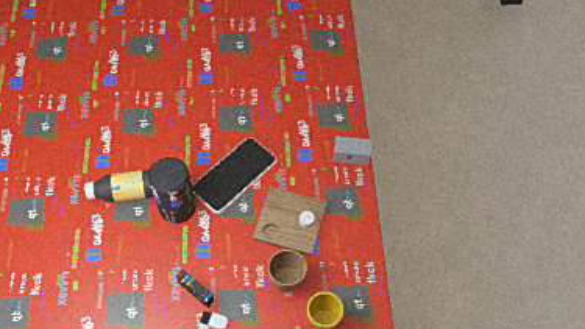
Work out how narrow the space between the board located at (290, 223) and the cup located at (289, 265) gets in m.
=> 0.028
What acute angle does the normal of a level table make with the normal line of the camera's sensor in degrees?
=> 31
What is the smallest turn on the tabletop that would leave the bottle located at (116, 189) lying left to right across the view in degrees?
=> 9
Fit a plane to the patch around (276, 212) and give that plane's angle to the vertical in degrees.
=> 90
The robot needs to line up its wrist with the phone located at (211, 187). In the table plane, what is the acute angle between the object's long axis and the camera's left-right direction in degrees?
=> 47
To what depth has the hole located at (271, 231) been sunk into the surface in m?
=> 0.010
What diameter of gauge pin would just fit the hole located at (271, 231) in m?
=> 0.030
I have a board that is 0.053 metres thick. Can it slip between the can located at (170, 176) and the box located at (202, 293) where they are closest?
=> Yes
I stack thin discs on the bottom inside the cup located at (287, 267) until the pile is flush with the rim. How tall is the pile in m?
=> 0.053
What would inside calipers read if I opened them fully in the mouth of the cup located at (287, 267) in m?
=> 0.058
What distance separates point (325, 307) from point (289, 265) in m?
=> 0.093
